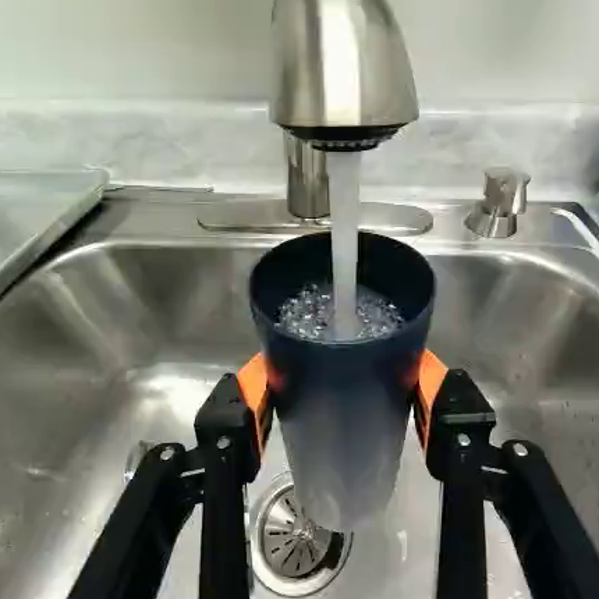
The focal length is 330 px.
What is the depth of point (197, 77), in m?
0.38
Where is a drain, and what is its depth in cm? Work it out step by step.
Pixel: (297, 556)
Edge pixels: (254, 508), (330, 582)
Apparent size = √((330 - 254)² + (582 - 508)²) = 106 px
True size ≈ 10.6 cm
Distance = focal length · true size / apparent size = 330 · 10.6 / 106 = 33.0 cm
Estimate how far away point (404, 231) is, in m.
0.35
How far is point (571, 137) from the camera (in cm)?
37.3
